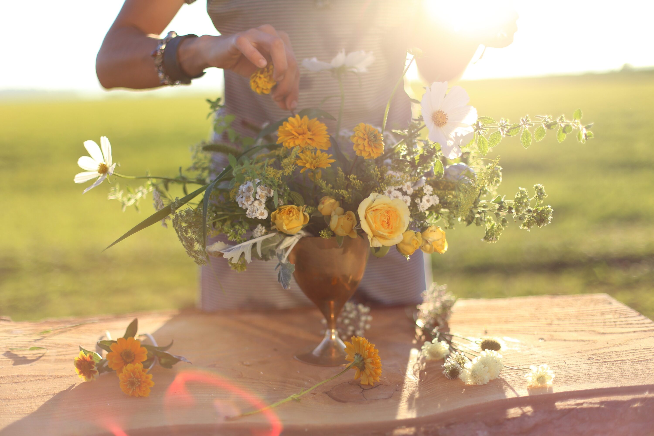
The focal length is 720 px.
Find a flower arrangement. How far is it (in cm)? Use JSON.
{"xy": [341, 178], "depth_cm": 76.7}
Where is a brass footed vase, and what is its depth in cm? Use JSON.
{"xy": [329, 286], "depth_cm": 81.5}
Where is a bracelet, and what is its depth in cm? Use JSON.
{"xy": [171, 61], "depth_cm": 88.3}
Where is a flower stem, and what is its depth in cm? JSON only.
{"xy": [295, 395], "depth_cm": 76.0}
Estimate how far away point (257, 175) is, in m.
0.74
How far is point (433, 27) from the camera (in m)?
0.96
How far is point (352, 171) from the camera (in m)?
0.79
